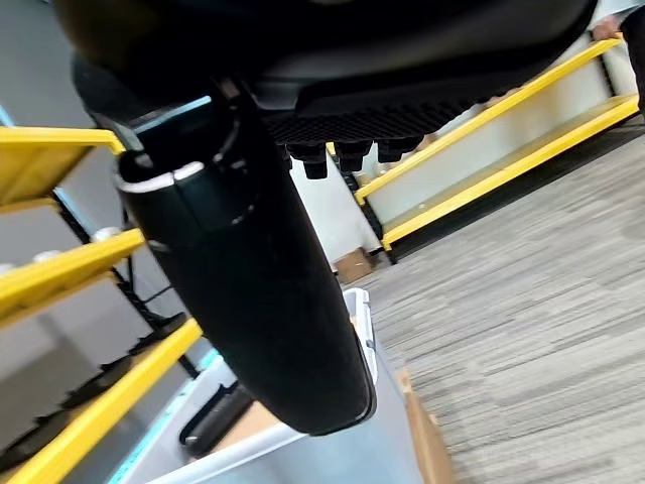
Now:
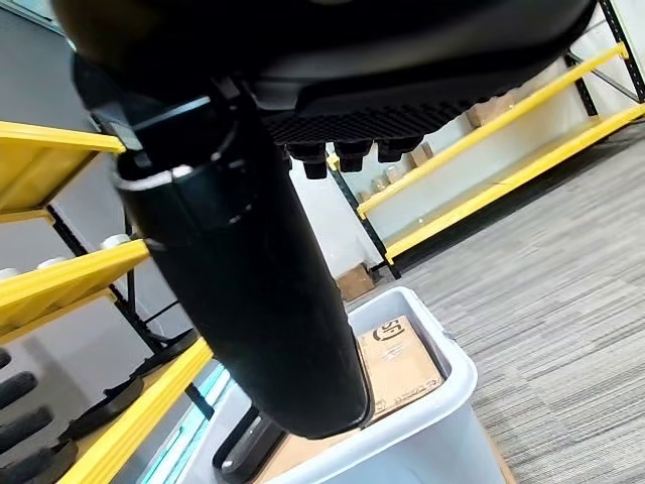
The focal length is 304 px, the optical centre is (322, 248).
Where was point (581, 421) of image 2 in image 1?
[521, 419]
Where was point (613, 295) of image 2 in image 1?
[583, 298]
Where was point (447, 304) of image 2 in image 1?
[432, 294]
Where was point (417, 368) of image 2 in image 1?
hidden
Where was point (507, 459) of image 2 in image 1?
[449, 447]
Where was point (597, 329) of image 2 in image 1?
[559, 330]
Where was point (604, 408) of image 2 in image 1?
[544, 409]
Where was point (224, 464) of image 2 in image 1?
[187, 438]
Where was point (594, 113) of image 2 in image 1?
[612, 94]
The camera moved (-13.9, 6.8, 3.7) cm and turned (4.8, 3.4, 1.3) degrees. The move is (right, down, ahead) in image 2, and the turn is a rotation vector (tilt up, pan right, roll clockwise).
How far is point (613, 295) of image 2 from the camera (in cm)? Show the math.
In image 1: (583, 298)
Lens distortion: small
Without the rotation = (583, 298) rotated by (-4.8, -3.4, -1.3) degrees = (558, 316)
Parallax in x = 558 - 613 = -55 px
Pixels from centre = 558 - 322 = 236 px
Depth = (focal length × move right - pixels from centre × move ahead) / parallax = (304 × (-13.9) - 236 × 3.7) / (-55) = (-4225.6 - 873.2) / (-55) = -5098.8 / (-55) = 92.7 cm
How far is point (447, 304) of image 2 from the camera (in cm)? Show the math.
In image 1: (432, 294)
Lens distortion: small
Without the rotation = (432, 294) rotated by (-4.8, -3.4, -1.3) degrees = (415, 317)
Parallax in x = 415 - 447 = -32 px
Pixels from centre = 415 - 322 = 93 px
Depth = (focal length × move right - pixels from centre × move ahead) / parallax = (304 × (-13.9) - 93 × 3.7) / (-32) = (-4225.6 - 344.1) / (-32) = -4569.7 / (-32) = 142.8 cm
